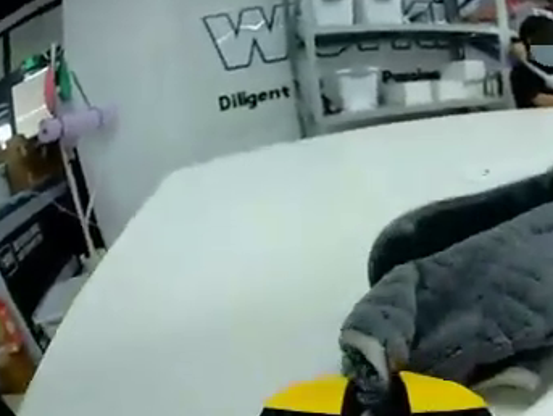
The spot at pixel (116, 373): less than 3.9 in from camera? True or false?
false

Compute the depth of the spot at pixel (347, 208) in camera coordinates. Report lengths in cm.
35.3 cm

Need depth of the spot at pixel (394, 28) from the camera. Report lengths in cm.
184.7 cm

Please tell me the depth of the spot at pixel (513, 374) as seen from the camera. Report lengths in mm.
98 mm

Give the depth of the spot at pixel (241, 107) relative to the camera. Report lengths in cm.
249.8 cm

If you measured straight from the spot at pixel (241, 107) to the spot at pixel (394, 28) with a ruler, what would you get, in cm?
122.3 cm

